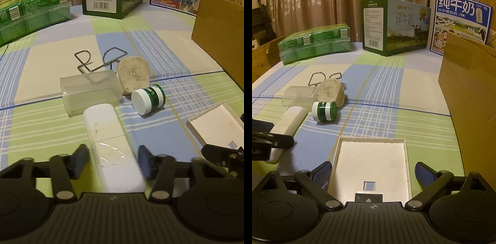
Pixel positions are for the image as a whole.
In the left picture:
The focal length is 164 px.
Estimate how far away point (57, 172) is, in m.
0.08
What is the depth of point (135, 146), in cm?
17.5
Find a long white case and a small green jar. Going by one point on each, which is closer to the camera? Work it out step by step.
Long white case: pixel (110, 142), depth ≈ 15.4 cm
Small green jar: pixel (149, 98), depth ≈ 18.6 cm
Comparison: 15.4 < 18.6
Answer: long white case
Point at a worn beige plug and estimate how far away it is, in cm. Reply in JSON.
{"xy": [134, 74], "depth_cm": 21.0}
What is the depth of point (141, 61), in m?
0.21
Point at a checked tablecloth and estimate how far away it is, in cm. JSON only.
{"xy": [30, 122], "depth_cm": 19.2}
